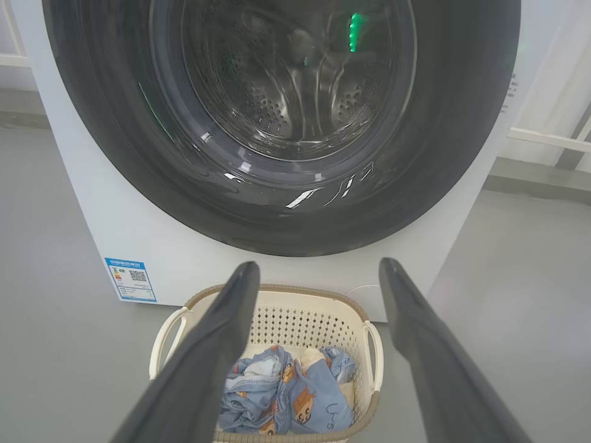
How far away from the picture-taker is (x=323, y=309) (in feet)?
1.726

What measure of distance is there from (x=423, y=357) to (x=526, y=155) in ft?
5.286

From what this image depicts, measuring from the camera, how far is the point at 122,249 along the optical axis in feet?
1.716

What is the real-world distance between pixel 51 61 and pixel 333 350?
543mm

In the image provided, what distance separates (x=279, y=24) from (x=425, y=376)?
0.399 m

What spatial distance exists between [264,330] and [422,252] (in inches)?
12.12

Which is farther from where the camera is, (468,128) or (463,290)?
(463,290)

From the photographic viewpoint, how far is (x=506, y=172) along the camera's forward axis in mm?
1182

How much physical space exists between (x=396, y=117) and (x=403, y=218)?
129mm

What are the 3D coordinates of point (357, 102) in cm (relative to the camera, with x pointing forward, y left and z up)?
(38.9, -8.0, 15.5)

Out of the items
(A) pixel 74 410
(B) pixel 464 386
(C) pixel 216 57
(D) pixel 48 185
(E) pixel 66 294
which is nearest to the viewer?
(B) pixel 464 386

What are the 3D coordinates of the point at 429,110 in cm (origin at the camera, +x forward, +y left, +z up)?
(32.8, -15.1, 12.5)

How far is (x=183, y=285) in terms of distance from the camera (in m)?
0.569

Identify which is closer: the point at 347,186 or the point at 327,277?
the point at 347,186

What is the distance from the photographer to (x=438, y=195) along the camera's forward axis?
362 millimetres

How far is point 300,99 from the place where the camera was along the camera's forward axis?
1.345 feet

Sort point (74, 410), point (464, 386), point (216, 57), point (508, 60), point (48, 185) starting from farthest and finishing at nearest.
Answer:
1. point (48, 185)
2. point (74, 410)
3. point (216, 57)
4. point (508, 60)
5. point (464, 386)

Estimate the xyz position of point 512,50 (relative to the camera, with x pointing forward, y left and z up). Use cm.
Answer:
(26.7, -20.9, 16.6)

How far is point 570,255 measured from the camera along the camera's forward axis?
835mm

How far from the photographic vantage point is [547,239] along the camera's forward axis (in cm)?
89.6

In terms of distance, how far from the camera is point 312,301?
524 mm

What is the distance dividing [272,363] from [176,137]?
13.35 inches
